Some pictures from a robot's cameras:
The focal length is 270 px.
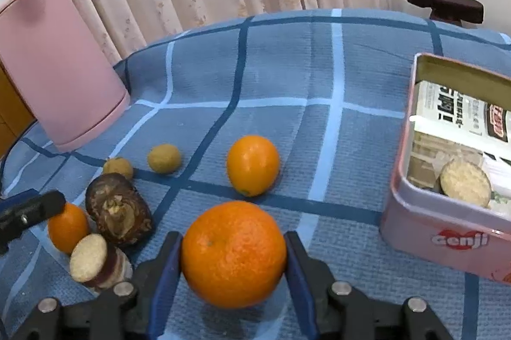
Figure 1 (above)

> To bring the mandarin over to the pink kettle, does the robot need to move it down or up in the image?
up
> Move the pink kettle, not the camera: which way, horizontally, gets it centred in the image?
right
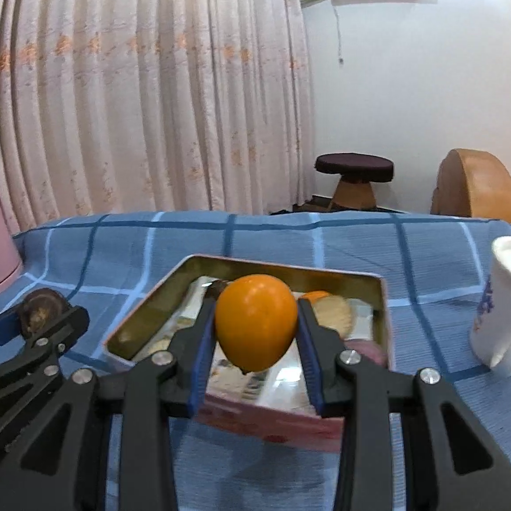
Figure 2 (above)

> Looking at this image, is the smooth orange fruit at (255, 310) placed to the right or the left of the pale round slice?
left
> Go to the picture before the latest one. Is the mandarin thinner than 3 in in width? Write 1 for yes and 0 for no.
1
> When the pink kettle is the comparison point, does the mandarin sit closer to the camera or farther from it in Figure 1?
closer
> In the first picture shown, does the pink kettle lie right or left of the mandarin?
left
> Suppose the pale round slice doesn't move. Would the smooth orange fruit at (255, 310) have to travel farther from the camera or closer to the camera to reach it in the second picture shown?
farther
